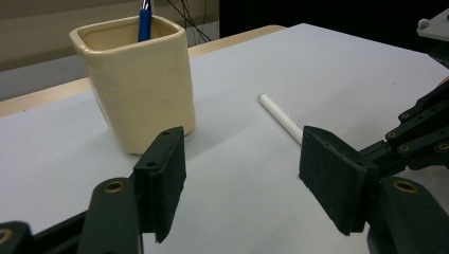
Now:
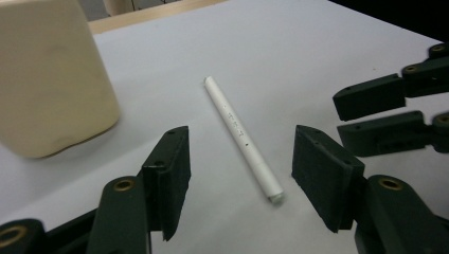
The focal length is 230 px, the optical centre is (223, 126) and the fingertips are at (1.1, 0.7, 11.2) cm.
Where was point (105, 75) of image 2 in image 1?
[191, 91]
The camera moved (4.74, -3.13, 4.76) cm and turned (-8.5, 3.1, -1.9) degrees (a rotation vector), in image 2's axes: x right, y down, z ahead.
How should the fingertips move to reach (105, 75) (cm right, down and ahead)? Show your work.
In image 1: (191, 91)
Lens distortion: small
Without the rotation = (191, 91) rotated by (8.5, -3.1, 1.9) degrees = (179, 53)
Disparity in x = 179 - 105 = 74 px
Pixels from centre = 179 - 223 = -44 px
Depth = (focal length * move right - pixels from centre * move ahead) / disparity = (230 * 4.74 - (-44) * 4.76) / 74 = (1090.2 - (-209.44)) / 74 = 1299.64 / 74 = 17.6 cm
Right of the camera = (x - centre x) * depth / focal length = (105 - 223) * 17.6 / 230 = -9.0 cm
Down from the camera = (y - centre y) * depth / focal length = (75 - 126) * 17.6 / 230 = -3.9 cm
From the fingertips = (right, down, depth) - fingertips = (-9.0, -3.9, 17.6) - (1.1, 0.7, 11.2) = (-10.1, -4.6, 6.4) cm
If I closed now, would that point be between the fingertips? no
